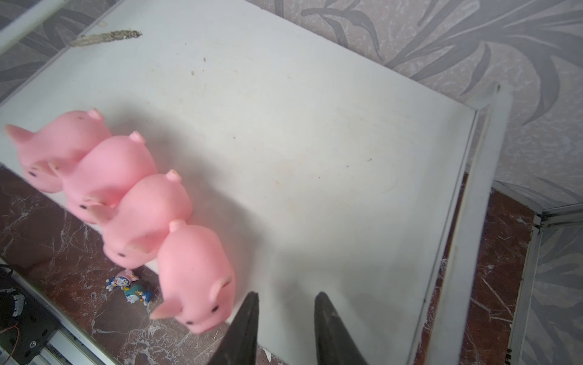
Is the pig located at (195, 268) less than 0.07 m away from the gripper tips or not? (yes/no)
Yes
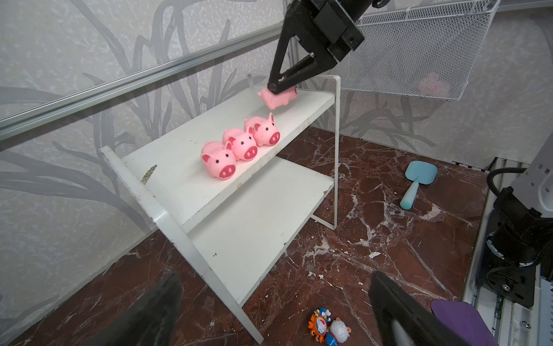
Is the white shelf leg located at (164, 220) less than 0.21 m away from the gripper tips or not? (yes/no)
Yes
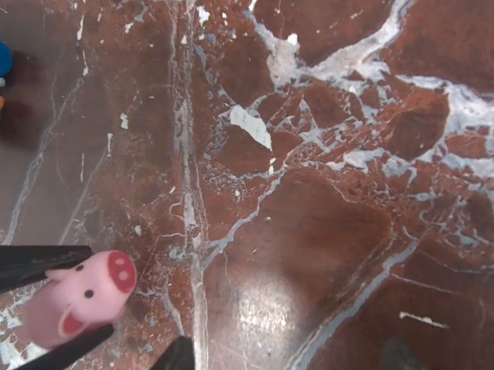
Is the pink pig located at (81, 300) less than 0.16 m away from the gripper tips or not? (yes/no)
Yes
